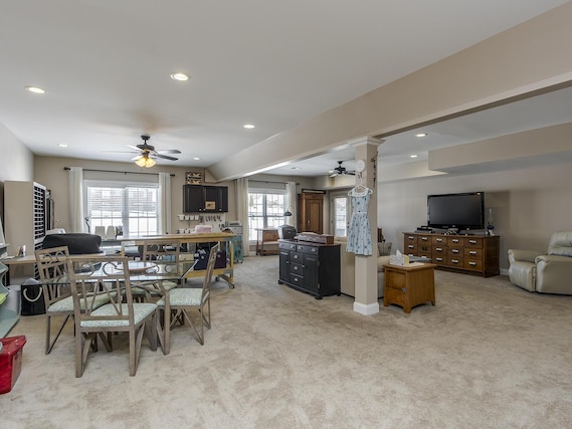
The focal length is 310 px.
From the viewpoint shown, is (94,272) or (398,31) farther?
(94,272)

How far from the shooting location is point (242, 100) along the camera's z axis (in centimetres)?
368

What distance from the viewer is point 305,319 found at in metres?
3.75

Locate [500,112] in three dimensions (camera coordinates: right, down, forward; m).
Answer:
(2.68, -1.28, 3.86)

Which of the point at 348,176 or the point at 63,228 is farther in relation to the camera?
the point at 348,176

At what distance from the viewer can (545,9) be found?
204cm

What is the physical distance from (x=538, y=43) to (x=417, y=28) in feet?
2.71

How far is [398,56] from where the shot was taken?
267cm

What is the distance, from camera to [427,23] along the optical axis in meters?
2.20

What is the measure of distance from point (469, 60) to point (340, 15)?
1.23 metres

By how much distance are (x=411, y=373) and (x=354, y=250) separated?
172cm

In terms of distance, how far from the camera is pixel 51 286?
316 cm

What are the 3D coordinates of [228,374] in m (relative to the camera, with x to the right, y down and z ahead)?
(-0.46, 1.29, 2.51)

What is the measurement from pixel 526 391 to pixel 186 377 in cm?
254

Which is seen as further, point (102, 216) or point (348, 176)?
point (348, 176)

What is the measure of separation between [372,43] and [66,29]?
227cm

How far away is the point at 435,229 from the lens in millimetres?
7350

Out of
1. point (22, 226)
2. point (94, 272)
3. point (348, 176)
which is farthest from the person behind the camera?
point (348, 176)

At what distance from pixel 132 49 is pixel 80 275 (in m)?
1.85

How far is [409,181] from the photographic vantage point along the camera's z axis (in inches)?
322

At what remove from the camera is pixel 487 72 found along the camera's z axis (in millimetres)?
2470

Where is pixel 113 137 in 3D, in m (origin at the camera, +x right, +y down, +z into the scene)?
(-2.89, -1.29, 5.24)

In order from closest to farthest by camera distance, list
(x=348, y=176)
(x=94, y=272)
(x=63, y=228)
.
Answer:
(x=94, y=272) → (x=63, y=228) → (x=348, y=176)
